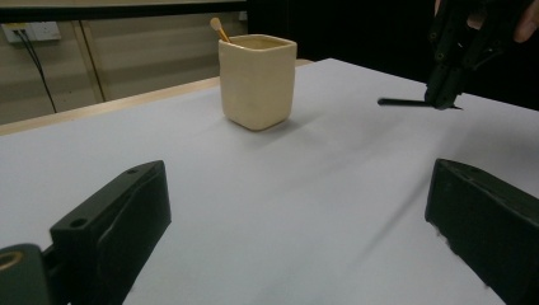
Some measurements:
The real width of the cream square cup seen at (x=257, y=59) is roughly 3.9 inches.
Seen from the camera, the cream square cup seen at (x=257, y=59) lies at a depth of 12.6 inches.
